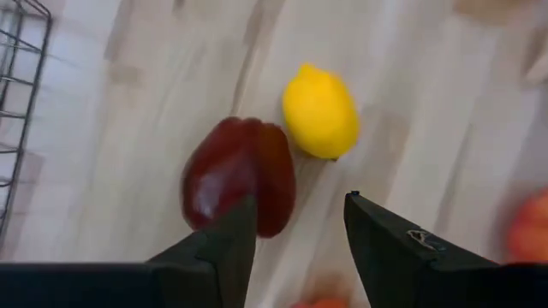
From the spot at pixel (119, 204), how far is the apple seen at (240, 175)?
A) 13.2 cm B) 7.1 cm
A) 13.2 cm
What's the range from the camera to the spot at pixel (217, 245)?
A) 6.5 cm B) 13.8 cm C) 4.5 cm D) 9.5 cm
A) 6.5 cm
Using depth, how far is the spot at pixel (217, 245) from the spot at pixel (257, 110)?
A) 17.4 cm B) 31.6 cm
A) 17.4 cm
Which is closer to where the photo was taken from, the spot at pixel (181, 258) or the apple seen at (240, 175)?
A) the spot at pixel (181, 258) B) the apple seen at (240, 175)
A) the spot at pixel (181, 258)
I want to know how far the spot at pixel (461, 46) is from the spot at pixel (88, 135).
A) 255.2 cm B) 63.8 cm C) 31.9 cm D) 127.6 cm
C) 31.9 cm
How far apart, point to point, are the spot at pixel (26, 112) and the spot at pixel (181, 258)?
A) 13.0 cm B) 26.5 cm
B) 26.5 cm
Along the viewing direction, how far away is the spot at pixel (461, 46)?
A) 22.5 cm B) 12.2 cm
A) 22.5 cm
